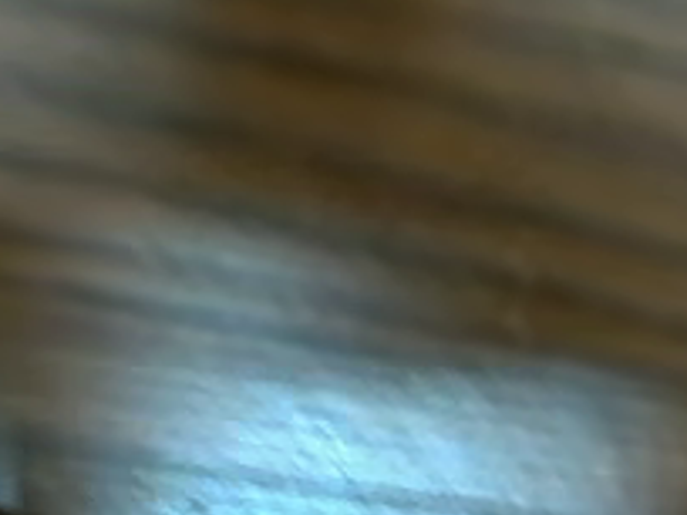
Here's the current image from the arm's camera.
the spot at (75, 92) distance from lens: 83 mm
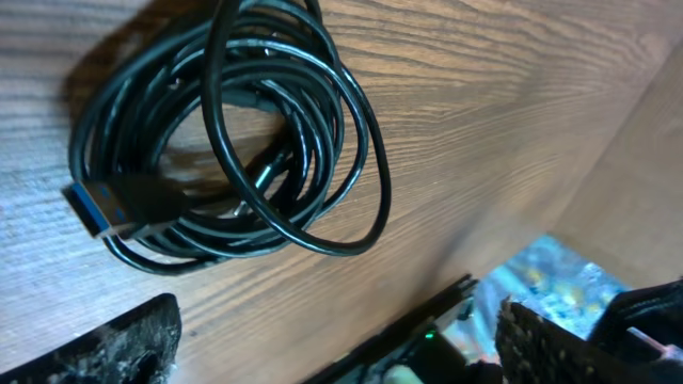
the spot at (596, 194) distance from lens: 752 mm
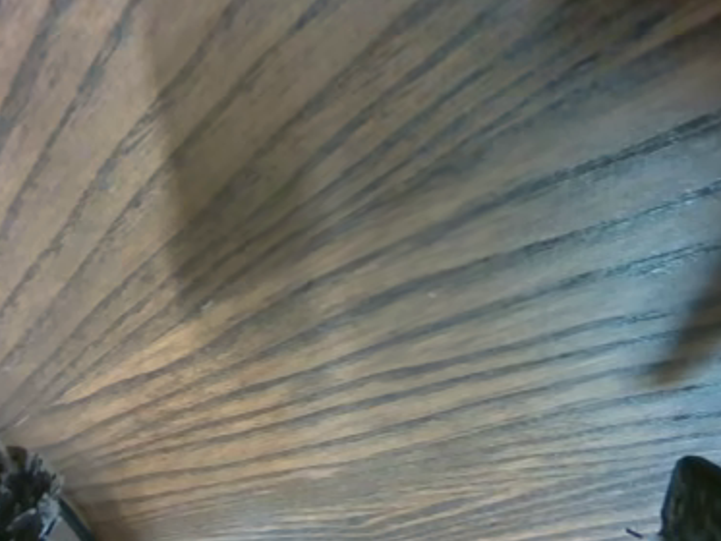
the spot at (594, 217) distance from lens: 87 mm
